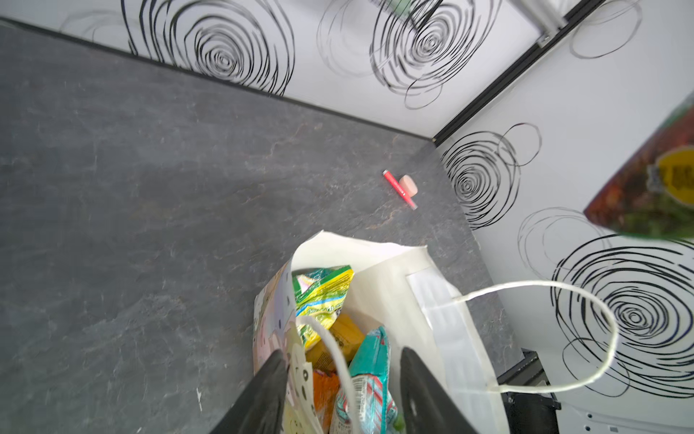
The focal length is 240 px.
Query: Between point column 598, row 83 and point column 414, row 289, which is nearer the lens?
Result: point column 414, row 289
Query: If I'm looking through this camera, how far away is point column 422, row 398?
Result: 69 millimeters
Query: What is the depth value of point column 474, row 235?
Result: 850 millimeters
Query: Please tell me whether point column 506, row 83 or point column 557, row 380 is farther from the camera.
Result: point column 506, row 83
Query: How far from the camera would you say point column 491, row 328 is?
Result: 646 millimeters
